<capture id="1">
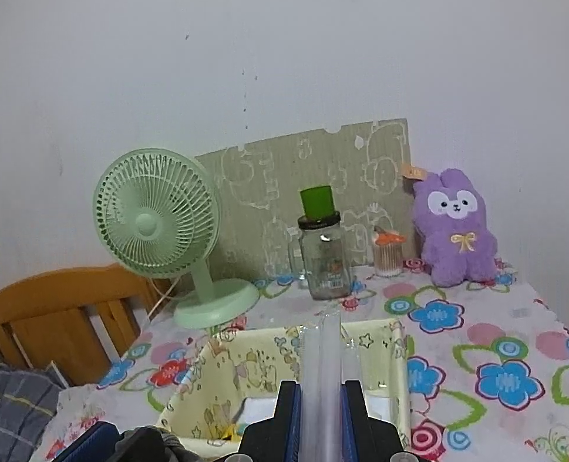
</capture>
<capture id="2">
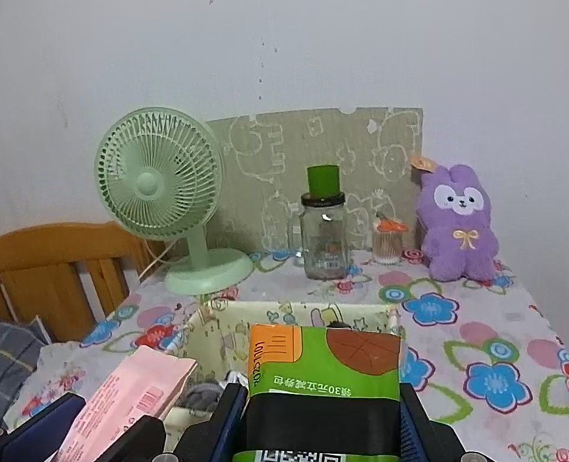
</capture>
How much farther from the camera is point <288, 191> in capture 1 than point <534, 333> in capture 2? 32.7 cm.
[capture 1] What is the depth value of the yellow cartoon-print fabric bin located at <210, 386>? About 32.4 cm.
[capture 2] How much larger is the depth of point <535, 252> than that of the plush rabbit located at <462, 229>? About 10.2 cm.
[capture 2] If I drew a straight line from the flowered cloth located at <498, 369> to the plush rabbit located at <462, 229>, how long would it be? About 26.6 cm.
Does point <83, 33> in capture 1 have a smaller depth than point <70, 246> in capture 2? Yes.
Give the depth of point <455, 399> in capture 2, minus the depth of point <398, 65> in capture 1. -30.2 cm.
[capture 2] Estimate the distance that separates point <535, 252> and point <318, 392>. About 76.0 cm.
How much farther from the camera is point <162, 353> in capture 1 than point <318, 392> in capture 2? 45.1 cm.
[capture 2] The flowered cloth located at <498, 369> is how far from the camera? About 33.4 cm.
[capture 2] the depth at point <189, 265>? About 67.9 cm.
